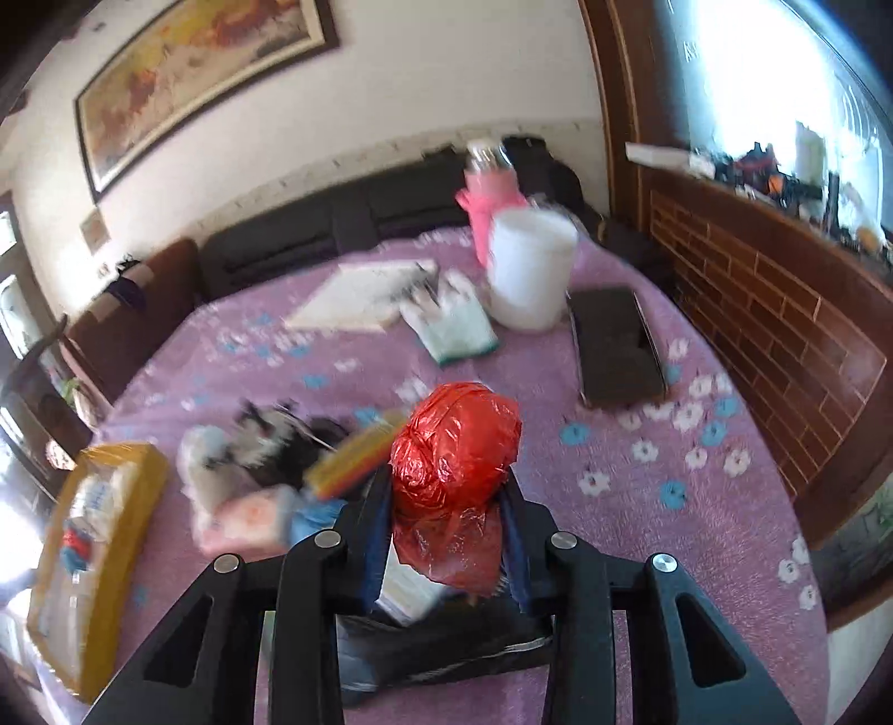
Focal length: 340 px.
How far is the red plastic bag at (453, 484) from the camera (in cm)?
10.8
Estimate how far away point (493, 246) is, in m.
0.310
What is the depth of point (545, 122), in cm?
122.6
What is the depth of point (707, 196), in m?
0.591
